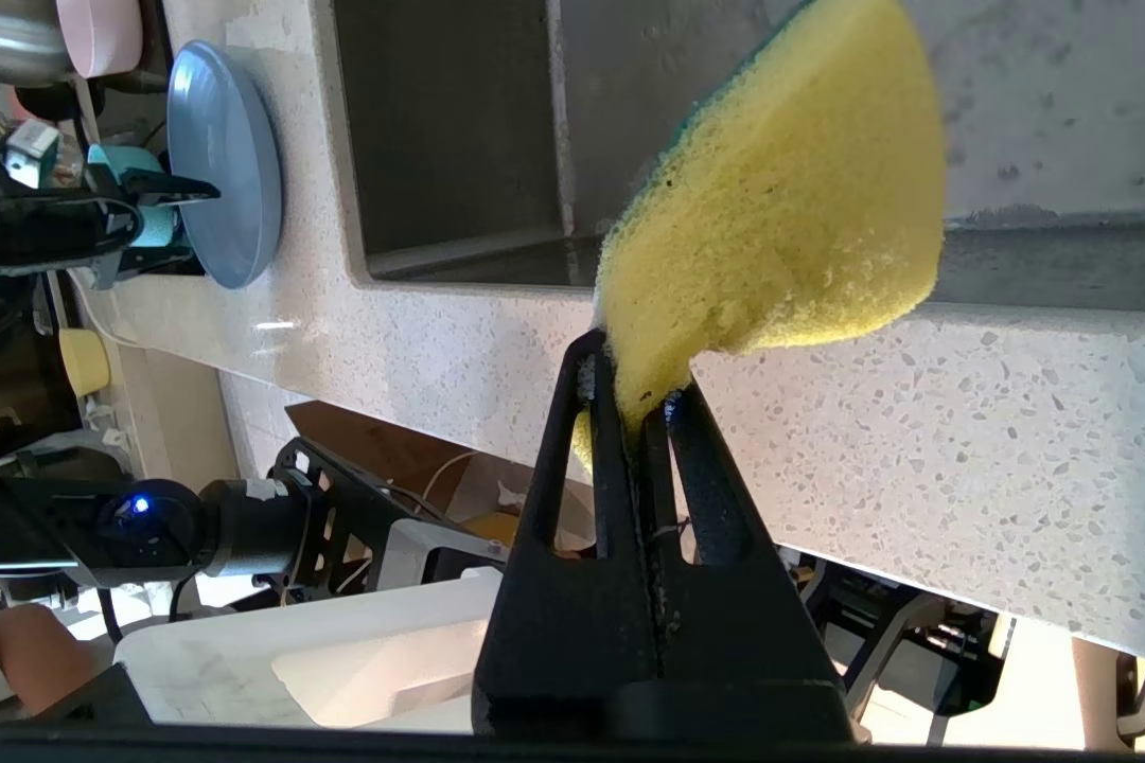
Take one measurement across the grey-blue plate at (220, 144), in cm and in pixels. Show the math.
Physical span: about 19.2 cm
Opposite edges: (198, 41), (250, 282)
Span in the image = sqrt((250 - 198)^2 + (282 - 41)^2) = 247 px
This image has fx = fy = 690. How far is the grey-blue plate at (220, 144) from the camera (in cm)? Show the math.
Depth = focal length * physical span / span in the image = 690 * 19.2 / 247 = 53.6 cm
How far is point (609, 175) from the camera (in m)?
0.58
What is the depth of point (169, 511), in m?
0.55
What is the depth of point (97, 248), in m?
0.57
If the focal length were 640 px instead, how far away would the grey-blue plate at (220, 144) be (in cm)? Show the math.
Depth = focal length * physical span / span in the image = 640 * 19.2 / 247 = 49.7 cm
